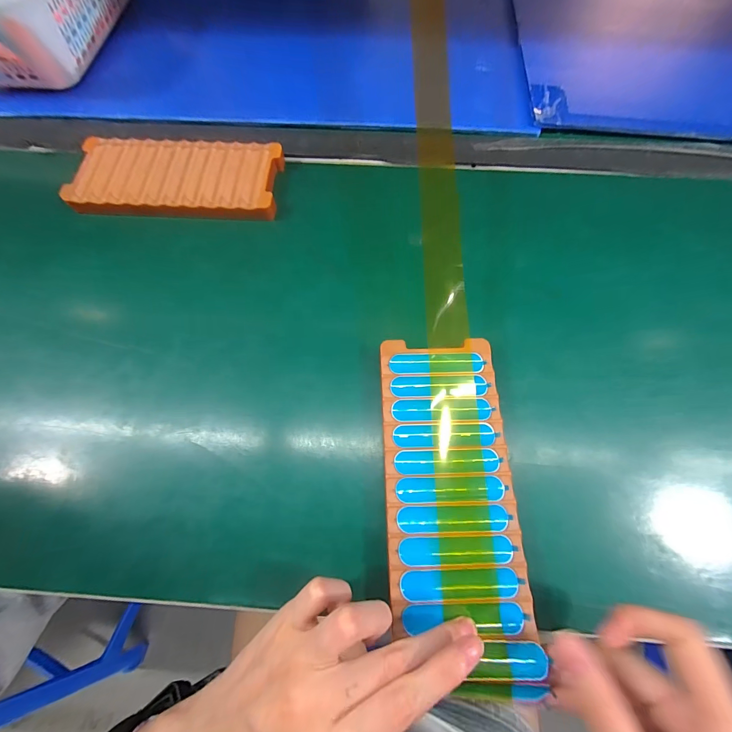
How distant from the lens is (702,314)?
0.248 metres

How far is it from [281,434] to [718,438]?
28.5 centimetres

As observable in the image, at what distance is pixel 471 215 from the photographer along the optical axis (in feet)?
0.928

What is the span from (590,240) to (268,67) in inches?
15.53

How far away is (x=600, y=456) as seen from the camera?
21.6 centimetres

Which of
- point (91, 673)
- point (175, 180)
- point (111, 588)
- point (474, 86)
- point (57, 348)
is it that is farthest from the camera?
point (91, 673)

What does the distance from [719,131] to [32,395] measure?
0.623 metres

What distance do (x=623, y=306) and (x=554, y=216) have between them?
93mm

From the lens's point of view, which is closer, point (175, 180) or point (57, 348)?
point (57, 348)

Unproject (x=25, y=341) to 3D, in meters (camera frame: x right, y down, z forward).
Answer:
(-0.252, -0.018, 0.249)

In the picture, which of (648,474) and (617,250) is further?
(617,250)

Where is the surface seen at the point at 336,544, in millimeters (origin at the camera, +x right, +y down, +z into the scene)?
(-17, 105, 199)

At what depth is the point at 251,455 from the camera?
21.9 centimetres

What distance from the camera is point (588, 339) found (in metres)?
0.242

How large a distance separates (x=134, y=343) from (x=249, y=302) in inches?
3.41

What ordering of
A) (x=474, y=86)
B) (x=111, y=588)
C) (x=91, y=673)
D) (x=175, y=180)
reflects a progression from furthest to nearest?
1. (x=91, y=673)
2. (x=474, y=86)
3. (x=175, y=180)
4. (x=111, y=588)

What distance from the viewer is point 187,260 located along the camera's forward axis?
0.273 metres

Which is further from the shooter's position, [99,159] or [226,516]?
[99,159]

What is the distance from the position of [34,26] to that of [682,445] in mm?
613

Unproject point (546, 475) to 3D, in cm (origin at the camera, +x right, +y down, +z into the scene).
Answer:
(11.4, 6.9, 21.3)

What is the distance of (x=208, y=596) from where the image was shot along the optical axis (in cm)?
18.9

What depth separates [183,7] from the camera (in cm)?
40.8

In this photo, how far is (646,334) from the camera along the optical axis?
0.797ft
